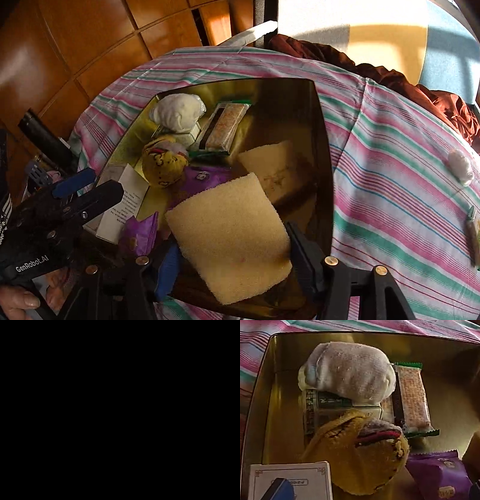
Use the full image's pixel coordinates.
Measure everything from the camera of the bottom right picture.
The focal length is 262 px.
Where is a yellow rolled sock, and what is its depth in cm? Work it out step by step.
Pixel: (365, 452)
Endpoints: (320, 425), (395, 474)
Size in the image = sqrt((395 - 320)^2 + (474 - 425)^2) = 90 px
Real size: about 6.6 cm
Distance = focal length * real size / size in the image = 262 * 6.6 / 90 = 19.2 cm
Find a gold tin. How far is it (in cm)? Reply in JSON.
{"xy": [262, 409], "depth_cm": 22.3}
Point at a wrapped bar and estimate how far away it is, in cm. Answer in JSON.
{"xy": [412, 401], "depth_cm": 26.5}
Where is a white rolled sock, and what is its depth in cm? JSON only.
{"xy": [348, 371], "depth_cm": 21.1}
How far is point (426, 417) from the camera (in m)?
0.255
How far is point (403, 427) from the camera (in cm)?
24.4
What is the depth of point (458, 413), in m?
0.295
